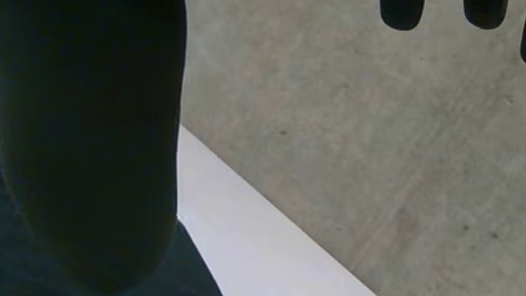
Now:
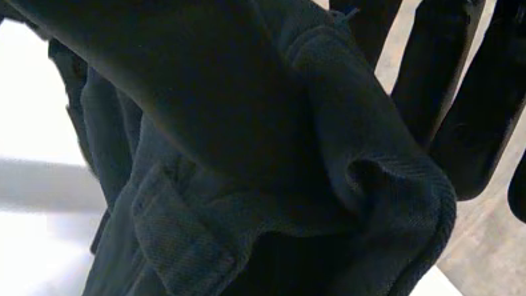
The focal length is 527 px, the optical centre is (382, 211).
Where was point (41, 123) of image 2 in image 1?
out of view
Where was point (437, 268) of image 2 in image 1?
[352, 275]
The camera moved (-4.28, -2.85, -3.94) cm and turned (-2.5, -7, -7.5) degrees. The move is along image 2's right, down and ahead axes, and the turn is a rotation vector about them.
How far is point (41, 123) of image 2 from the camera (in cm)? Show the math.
Same point in image 1: out of view, so can't triangulate
Depth: about 53.4 cm
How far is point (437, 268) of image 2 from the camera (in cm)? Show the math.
Same point in image 1: (352, 275)
Lens distortion: small
With the camera's turn undone = (352, 275) rotated by (2.5, 7, 7.5) degrees = (410, 252)
Shift in x = 410 - 437 = -27 px
Pixels from centre = 410 - 382 = 28 px
Depth = (focal length * move right - pixels from centre * move ahead) / shift = (527 * (-4.28) - 28 * (-3.94)) / (-27) = (-2255.56 - (-110.32)) / (-27) = -2145.24 / (-27) = 79.5 cm
